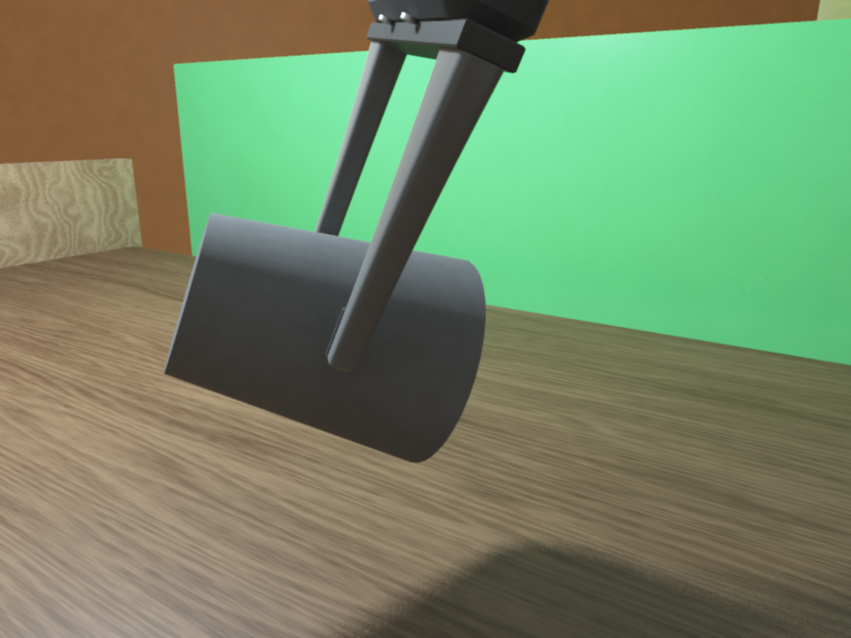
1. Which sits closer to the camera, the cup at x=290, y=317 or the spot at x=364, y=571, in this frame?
the cup at x=290, y=317
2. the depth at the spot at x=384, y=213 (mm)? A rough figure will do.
around 166 mm
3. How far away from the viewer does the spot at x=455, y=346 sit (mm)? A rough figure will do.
around 202 mm
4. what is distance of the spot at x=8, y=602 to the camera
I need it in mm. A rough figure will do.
around 239 mm
